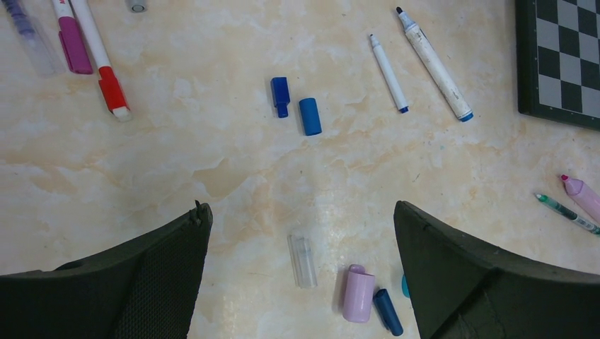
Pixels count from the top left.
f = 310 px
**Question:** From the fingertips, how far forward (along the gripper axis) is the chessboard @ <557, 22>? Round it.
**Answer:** 0.29m.

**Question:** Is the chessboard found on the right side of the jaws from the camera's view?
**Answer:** Yes.

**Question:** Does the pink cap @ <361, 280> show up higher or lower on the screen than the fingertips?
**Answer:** Lower.

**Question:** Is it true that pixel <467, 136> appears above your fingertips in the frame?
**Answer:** Yes.

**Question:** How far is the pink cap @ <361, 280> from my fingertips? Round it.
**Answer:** 0.14m.

